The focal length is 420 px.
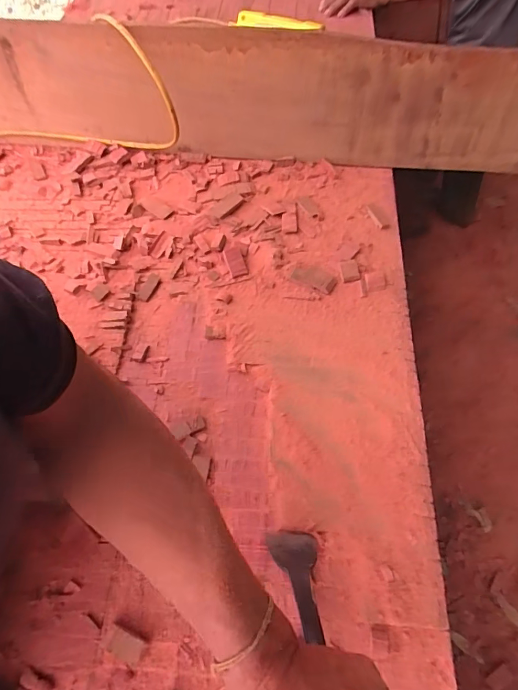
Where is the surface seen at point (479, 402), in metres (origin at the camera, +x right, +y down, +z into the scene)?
(0.821, 0.214, 1.561)

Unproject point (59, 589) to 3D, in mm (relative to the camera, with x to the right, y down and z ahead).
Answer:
(-202, 249, 426)

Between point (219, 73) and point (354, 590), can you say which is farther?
point (219, 73)

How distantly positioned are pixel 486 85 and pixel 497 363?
1228 mm

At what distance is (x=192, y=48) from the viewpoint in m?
0.619

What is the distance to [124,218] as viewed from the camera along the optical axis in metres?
0.688

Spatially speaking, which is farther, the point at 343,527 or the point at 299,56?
the point at 299,56

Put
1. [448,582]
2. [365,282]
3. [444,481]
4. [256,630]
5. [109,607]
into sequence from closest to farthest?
[256,630] → [109,607] → [365,282] → [448,582] → [444,481]

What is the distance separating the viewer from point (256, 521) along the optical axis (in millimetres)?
462

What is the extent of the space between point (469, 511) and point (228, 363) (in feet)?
3.898

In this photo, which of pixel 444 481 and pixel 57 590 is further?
pixel 444 481

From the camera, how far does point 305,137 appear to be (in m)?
0.722

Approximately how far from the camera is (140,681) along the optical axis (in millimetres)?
395

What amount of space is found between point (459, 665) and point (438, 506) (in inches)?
16.53

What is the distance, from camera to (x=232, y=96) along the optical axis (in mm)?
677

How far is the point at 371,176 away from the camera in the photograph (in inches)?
29.23

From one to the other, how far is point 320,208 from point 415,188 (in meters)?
1.505

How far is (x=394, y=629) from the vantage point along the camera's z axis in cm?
40.8

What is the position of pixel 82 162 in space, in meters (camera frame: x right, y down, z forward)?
(-0.318, -0.330, 0.753)

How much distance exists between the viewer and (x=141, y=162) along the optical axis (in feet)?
2.458

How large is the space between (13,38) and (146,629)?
0.829m

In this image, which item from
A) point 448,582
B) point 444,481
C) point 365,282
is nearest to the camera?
point 365,282

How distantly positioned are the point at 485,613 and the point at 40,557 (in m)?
1.307
